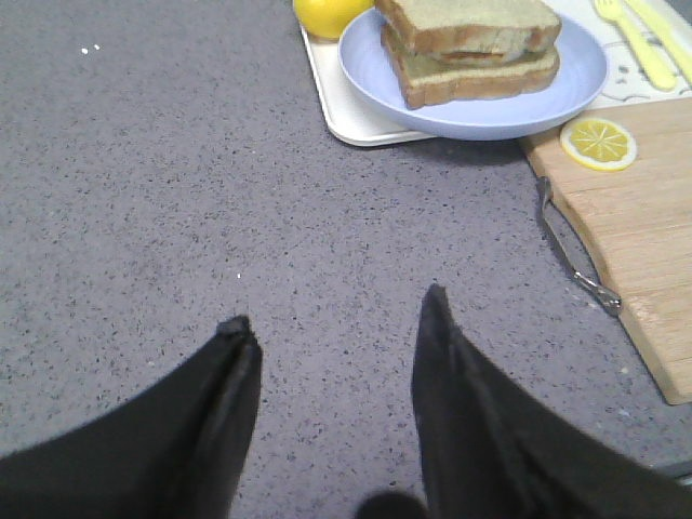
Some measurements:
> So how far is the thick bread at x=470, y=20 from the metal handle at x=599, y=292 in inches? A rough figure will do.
9 inches.
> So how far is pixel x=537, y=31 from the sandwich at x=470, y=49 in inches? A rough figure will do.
2 inches.
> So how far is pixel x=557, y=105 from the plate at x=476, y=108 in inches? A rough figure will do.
3 inches.
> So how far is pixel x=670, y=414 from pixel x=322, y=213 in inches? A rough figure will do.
10 inches.
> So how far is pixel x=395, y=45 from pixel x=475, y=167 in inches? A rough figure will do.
5 inches.
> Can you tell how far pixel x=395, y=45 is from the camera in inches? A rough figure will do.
18 inches.
